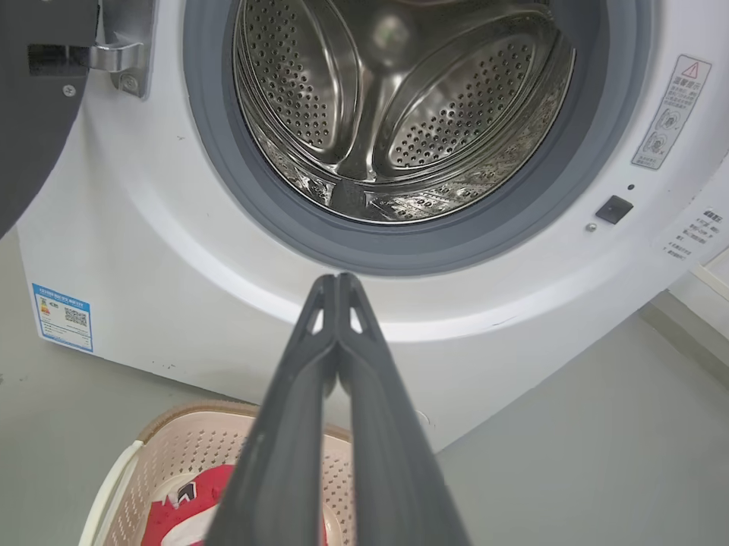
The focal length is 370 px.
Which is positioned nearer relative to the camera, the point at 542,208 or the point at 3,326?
the point at 542,208

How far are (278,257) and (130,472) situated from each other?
23.8cm

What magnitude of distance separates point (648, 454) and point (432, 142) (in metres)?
0.863

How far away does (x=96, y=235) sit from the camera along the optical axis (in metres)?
0.349

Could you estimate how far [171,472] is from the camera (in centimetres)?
43.7

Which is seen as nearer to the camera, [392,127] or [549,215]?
[549,215]

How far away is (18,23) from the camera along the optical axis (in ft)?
0.586

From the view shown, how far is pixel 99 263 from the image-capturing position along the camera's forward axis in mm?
373

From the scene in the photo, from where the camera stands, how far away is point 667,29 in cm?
24.5

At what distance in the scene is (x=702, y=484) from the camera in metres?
0.877

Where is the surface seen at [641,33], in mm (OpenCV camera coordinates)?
(185, -161, 245)

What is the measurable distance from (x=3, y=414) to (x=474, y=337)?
57.1 centimetres

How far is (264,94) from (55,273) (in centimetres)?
45.0

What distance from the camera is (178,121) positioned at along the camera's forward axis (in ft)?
0.973

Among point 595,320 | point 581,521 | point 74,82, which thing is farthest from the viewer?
point 581,521

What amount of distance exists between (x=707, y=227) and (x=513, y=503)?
1.767 feet

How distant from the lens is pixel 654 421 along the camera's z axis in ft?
3.212

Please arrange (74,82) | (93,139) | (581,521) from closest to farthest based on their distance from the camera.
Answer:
(74,82) < (93,139) < (581,521)

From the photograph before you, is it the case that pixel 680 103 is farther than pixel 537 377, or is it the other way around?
pixel 537 377

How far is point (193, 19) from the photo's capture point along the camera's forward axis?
9.76 inches

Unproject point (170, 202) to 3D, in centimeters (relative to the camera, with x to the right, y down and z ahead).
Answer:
(-18.6, -6.8, 34.4)

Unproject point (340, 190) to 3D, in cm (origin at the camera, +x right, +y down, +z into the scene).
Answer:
(-4.7, -15.5, 69.4)

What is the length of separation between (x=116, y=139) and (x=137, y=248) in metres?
0.109
